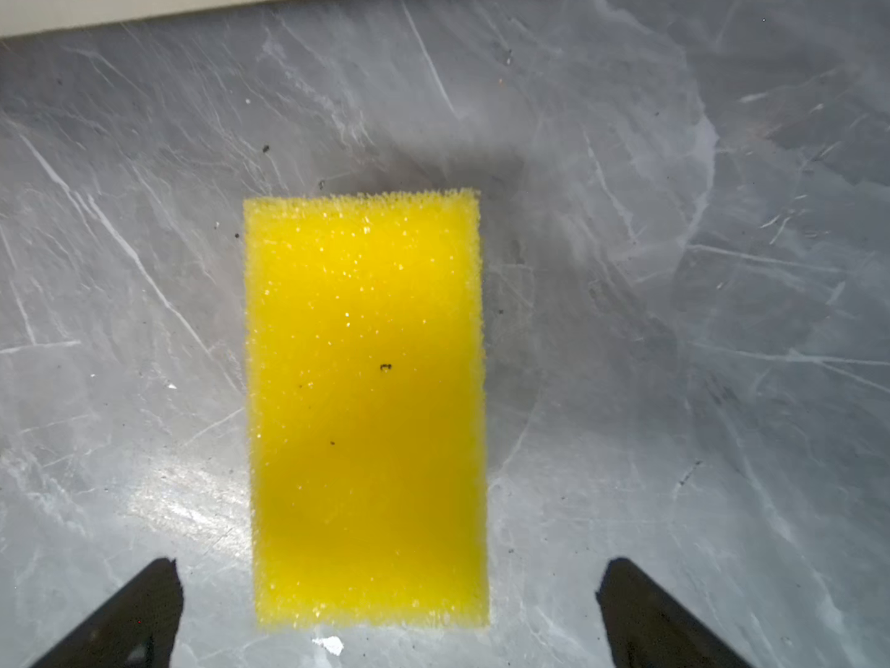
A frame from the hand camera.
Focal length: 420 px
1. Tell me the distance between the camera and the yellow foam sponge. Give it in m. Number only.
0.121
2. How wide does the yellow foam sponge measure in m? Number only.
0.069
